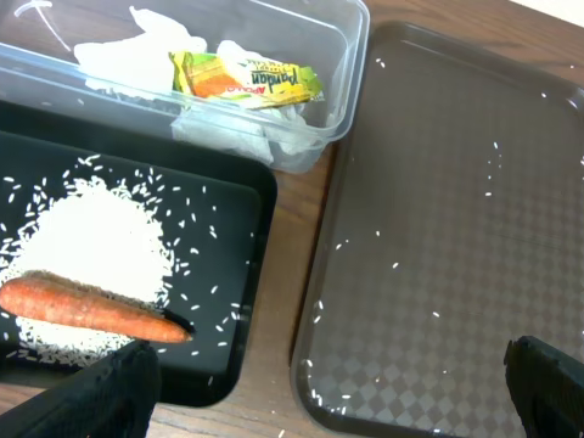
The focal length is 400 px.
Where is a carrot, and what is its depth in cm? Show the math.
Pixel: (41, 298)
Endpoints: (91, 328), (98, 294)
Apparent span = √((98 − 91)² + (328 − 294)²) = 35 px
Actual span ≈ 2.4 cm
Distance from the camera = focal length × actual span / apparent span = 400 × 2.4 / 35 = 27.4 cm
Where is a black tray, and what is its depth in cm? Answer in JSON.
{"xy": [31, 141], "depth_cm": 32.1}
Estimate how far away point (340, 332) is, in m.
0.337
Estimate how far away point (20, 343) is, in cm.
28.3
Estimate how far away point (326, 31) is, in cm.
34.6
